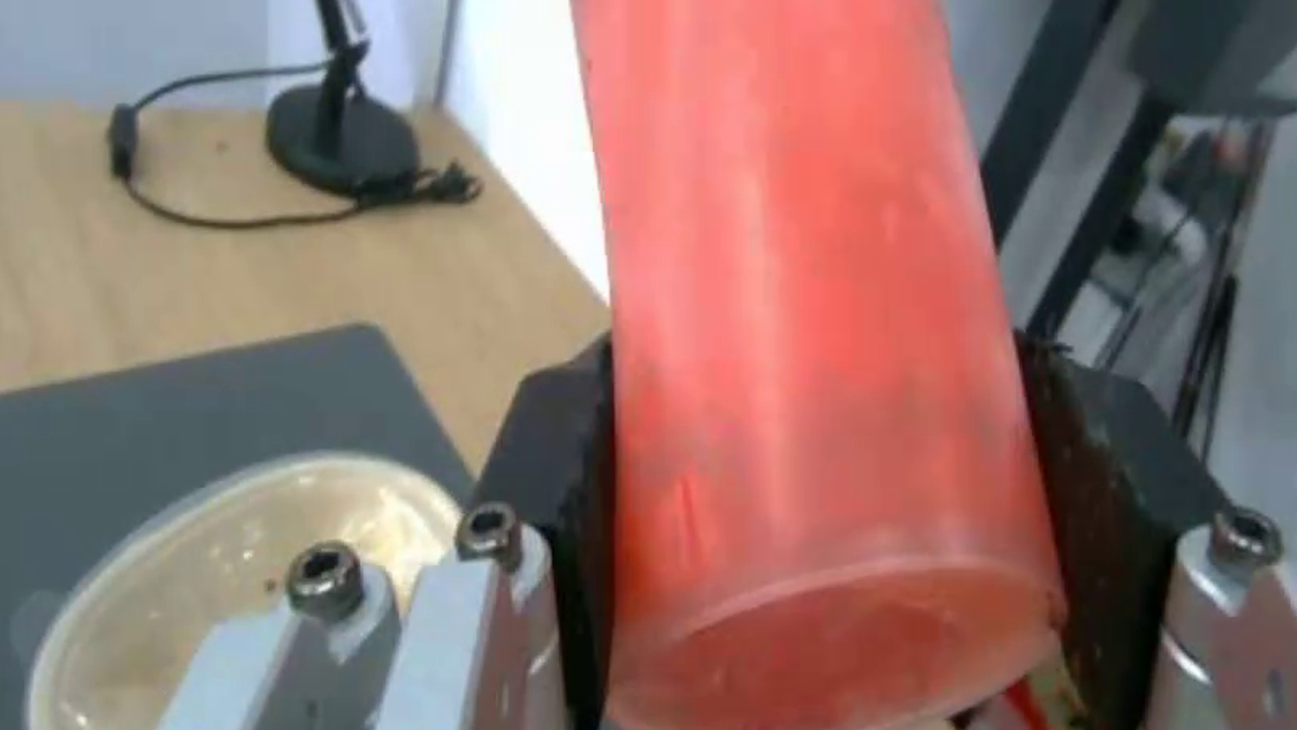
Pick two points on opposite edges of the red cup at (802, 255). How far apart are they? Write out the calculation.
Actual span ≈ 5.6 cm
Endpoints: (609, 273), (992, 239)
Span in the image = √((992 − 609)² + (273 − 239)²) = 385 px
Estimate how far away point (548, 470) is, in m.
0.097
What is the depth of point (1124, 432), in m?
0.101
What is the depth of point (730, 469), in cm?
9.8
